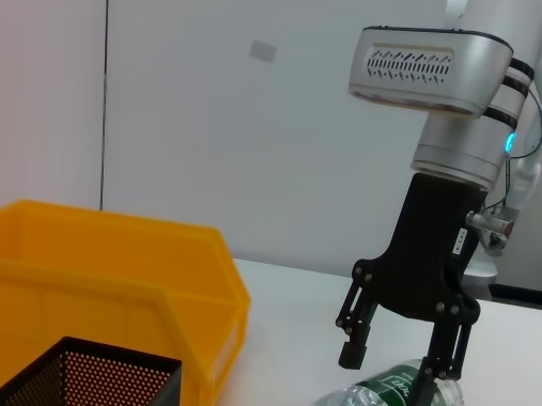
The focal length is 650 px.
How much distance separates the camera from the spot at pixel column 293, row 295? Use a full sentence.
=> From where the picture was taken, the spot at pixel column 293, row 295 is about 0.732m away.
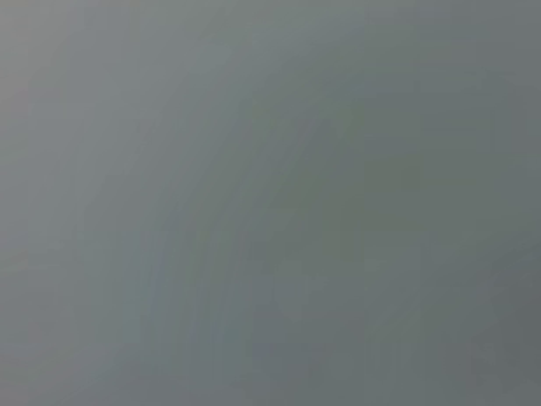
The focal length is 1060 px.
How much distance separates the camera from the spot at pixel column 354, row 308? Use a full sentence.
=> From where the picture was taken, the spot at pixel column 354, row 308 is about 0.201m away.
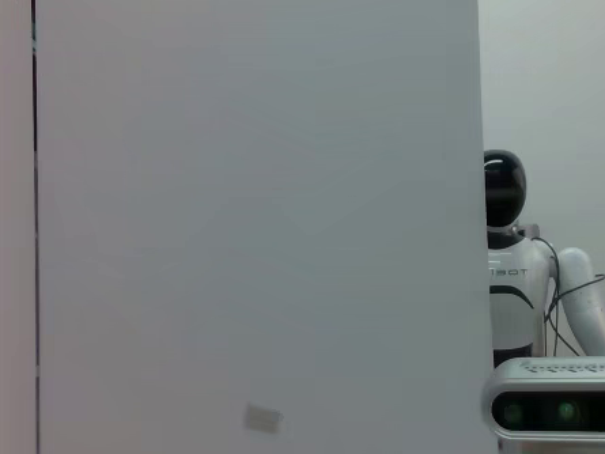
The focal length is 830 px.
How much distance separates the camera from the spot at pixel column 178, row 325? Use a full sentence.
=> From where the picture was taken, the spot at pixel column 178, row 325 is about 0.728m away.
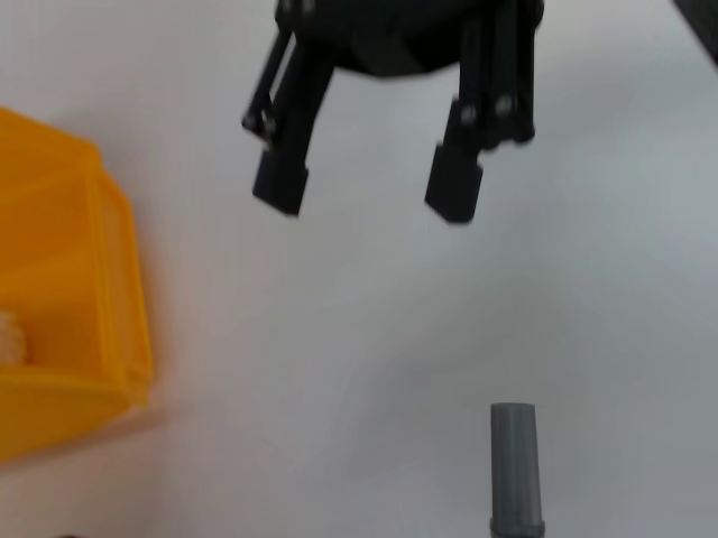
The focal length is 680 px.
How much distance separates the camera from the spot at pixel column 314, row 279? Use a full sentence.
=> From where the picture was taken, the spot at pixel column 314, row 279 is about 0.350m away.
